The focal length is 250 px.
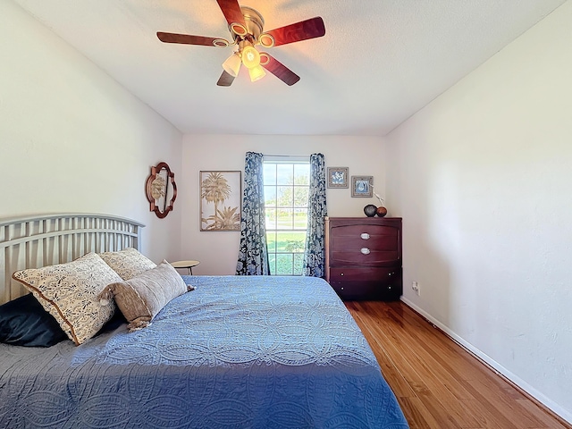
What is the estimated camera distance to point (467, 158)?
88.7 inches

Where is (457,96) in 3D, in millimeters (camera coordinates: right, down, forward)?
(1627, -1117, 2359)

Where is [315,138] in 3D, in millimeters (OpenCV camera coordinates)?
(478, -1219, 3959)

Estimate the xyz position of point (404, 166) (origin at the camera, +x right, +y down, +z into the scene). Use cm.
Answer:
(163, -66, 341)

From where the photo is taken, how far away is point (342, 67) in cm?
207

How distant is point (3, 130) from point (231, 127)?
244 cm

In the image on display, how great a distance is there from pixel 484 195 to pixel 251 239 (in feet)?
9.36

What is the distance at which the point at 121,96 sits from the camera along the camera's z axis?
242cm

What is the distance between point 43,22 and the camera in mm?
1609

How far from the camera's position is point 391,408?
1.05 m

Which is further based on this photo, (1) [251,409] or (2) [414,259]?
(2) [414,259]

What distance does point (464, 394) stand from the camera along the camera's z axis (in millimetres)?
1680

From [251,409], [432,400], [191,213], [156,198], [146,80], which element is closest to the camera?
[251,409]

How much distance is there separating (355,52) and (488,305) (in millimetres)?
2261

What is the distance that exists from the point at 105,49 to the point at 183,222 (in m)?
2.46

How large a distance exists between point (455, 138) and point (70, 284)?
10.5 ft

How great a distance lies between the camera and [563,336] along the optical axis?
149 cm

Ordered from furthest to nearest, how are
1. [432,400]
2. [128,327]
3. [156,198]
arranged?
[156,198]
[432,400]
[128,327]

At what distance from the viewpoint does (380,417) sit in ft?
3.41

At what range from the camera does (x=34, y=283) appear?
1247mm

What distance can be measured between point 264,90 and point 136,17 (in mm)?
1162

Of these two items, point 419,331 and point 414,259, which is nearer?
point 419,331

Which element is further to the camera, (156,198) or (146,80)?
(156,198)
